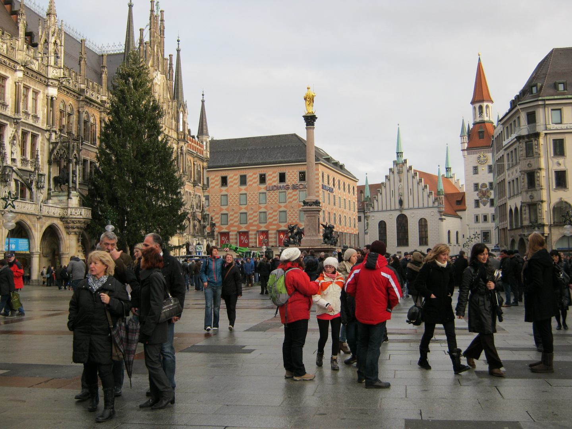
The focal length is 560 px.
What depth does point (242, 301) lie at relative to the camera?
854 inches

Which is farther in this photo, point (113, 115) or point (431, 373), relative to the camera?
point (113, 115)

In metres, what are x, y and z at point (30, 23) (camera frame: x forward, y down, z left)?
(39.84, -13.51, 18.05)

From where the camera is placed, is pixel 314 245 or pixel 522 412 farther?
pixel 314 245

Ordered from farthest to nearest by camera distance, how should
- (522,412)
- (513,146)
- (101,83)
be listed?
(513,146), (101,83), (522,412)

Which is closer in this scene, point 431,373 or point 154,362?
point 154,362

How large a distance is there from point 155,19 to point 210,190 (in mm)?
29959

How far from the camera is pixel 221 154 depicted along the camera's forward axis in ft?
255

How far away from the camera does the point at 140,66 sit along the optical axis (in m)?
37.2

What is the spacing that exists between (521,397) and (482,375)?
126 cm

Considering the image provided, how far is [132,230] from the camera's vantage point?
34.7m

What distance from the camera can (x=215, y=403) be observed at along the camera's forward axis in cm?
639

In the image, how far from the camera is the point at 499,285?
8.00 meters

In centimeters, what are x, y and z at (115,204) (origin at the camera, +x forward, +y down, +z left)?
(3606, -62, 1091)

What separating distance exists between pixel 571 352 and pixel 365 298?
4.56 metres

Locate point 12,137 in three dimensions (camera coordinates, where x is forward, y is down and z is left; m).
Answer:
(32.34, -4.43, 15.70)

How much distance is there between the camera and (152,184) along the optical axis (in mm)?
36219

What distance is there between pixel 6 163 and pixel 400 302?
911 inches

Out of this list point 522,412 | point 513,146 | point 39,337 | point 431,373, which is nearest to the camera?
point 522,412

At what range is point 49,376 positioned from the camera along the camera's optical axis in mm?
7832

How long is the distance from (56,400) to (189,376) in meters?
1.86

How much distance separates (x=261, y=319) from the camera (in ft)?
49.2

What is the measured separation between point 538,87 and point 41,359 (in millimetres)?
52928
